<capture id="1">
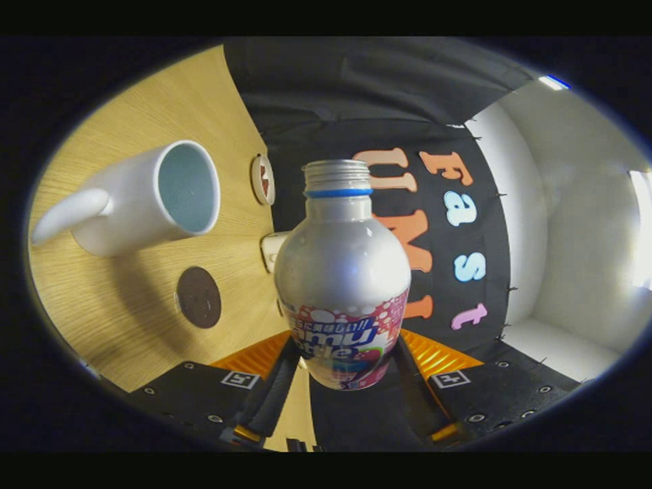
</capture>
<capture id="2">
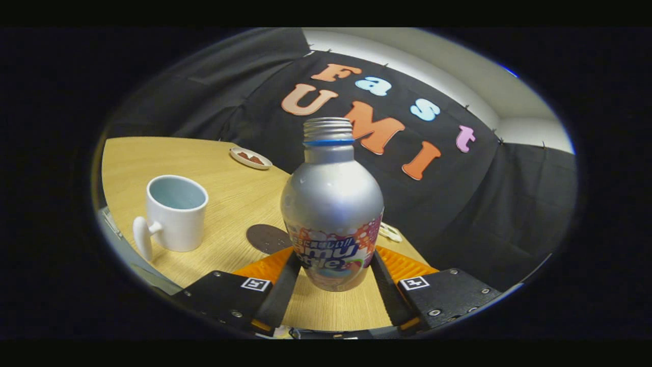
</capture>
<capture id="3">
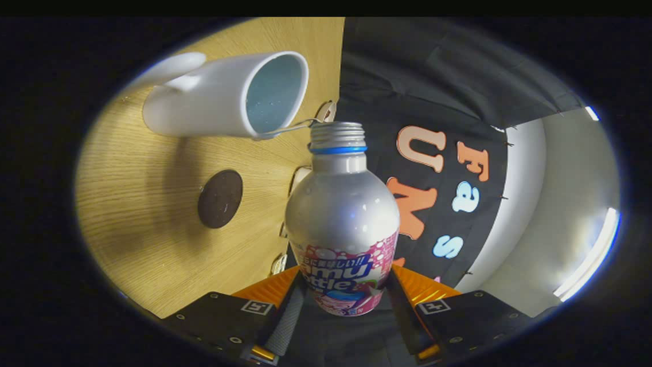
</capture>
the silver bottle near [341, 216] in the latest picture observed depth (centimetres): 9
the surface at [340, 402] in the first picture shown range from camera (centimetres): 82
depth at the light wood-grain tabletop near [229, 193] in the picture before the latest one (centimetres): 35
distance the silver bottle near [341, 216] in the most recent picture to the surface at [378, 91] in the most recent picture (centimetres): 84
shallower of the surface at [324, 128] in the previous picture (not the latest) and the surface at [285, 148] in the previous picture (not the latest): surface at [324, 128] in the previous picture (not the latest)
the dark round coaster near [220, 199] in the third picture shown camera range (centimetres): 23
